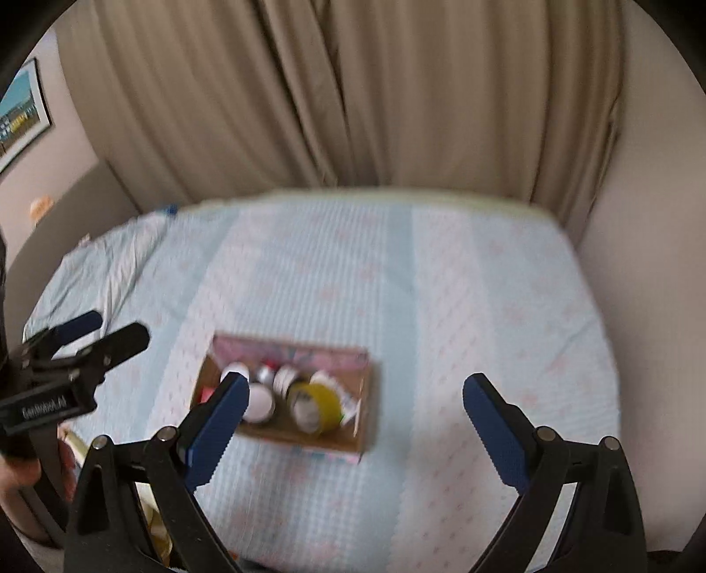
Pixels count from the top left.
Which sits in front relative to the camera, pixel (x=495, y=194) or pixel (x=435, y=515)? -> Pixel (x=435, y=515)
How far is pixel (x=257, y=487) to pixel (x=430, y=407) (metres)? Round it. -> 0.36 metres
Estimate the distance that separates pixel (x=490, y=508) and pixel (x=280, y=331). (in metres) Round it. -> 0.56 metres
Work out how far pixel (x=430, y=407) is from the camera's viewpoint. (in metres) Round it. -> 0.45 metres
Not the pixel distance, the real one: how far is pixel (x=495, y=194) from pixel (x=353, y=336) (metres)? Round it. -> 0.69 metres
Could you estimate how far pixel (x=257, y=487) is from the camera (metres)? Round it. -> 0.39 metres
